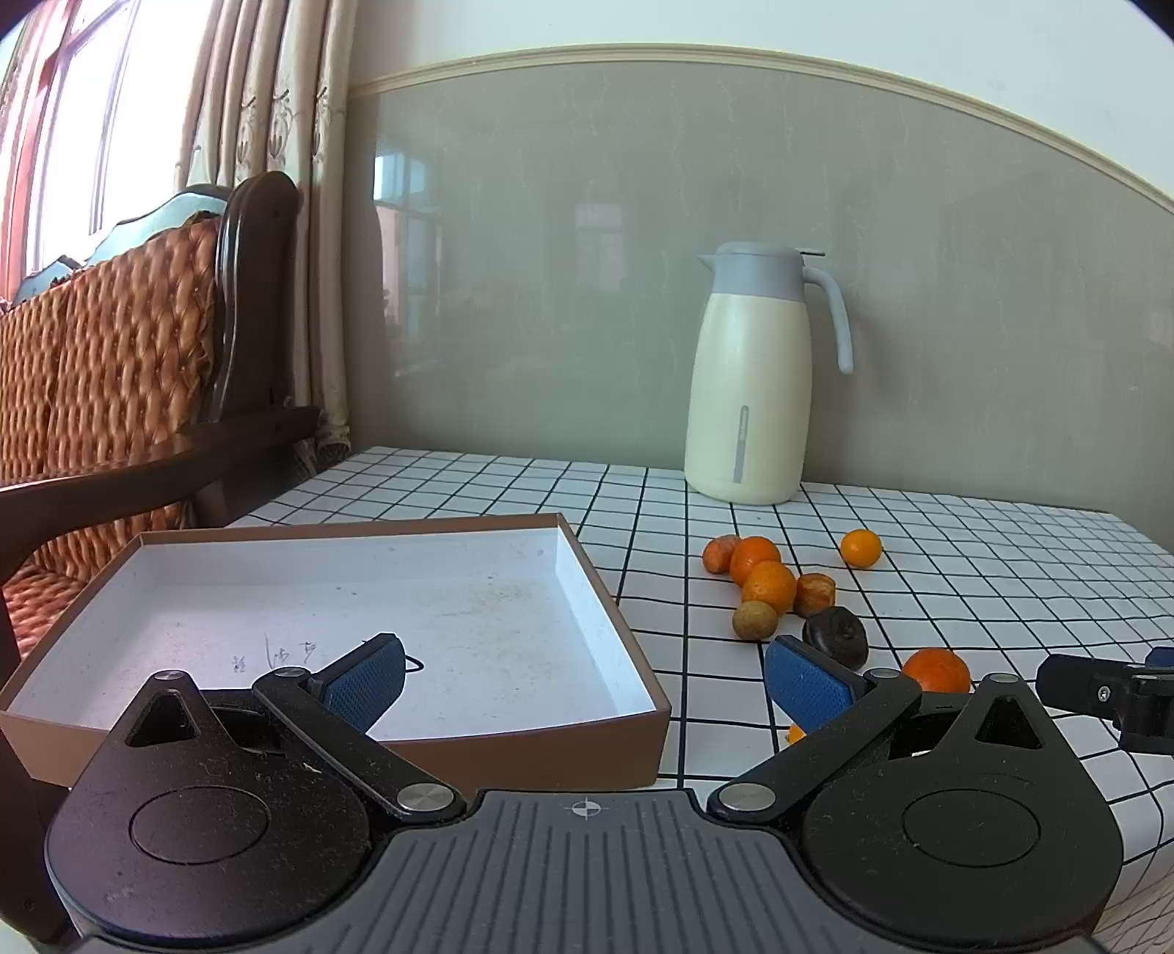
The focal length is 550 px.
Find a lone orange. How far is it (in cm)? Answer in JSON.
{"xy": [861, 547], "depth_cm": 41.3}
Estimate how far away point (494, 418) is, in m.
0.720
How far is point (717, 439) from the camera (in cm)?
54.5
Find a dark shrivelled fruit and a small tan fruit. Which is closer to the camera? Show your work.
Dark shrivelled fruit: at (837, 637), depth ≈ 28.6 cm
Small tan fruit: at (754, 621), depth ≈ 31.8 cm
Comparison: 28.6 < 31.8
Answer: dark shrivelled fruit
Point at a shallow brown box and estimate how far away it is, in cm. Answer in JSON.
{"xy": [514, 749], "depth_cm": 18.8}
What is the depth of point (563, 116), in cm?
57.4
